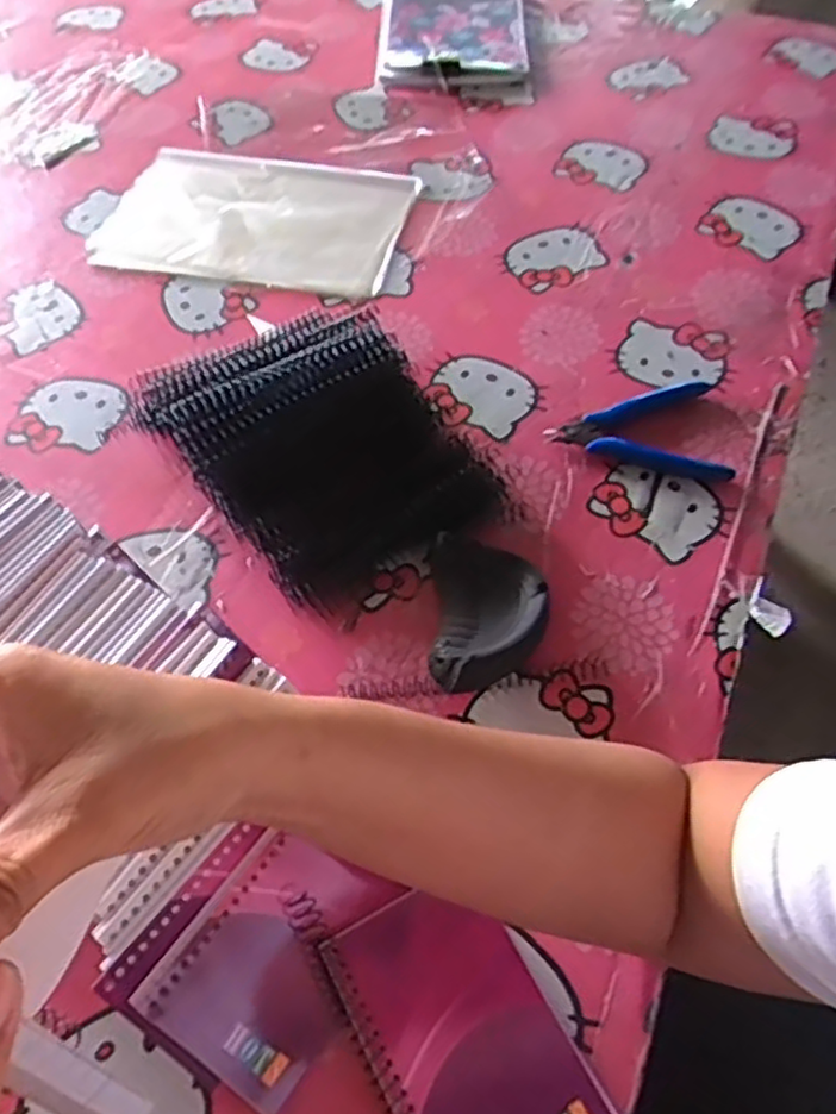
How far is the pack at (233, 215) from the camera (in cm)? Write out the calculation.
Opposite edges: (117, 204), (398, 240)
True size across the view ≈ 25.1 cm
Apparent size = √((398 - 117)² + (240 - 204)²) = 283 px
Focal length ≈ 820 px
Distance from the camera = focal length · true size / apparent size = 820 · 25.1 / 283 = 72.7 cm
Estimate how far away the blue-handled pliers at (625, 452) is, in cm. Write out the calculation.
Opposite edges: (545, 433), (711, 390)
True size across the view ≈ 12.3 cm
Apparent size = √((711 - 545)² + (433 - 390)²) = 171 px
Distance from the camera = focal length · true size / apparent size = 820 · 12.3 / 171 = 59.0 cm
